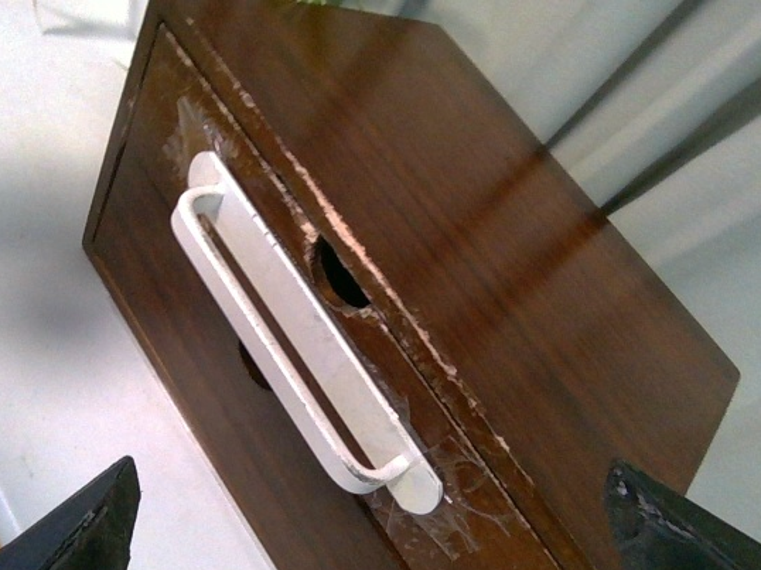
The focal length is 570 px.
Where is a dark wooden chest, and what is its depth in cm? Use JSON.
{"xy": [498, 255], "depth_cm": 30.4}
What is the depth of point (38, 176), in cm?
46.0
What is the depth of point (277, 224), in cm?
27.3
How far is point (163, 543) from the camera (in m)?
0.349
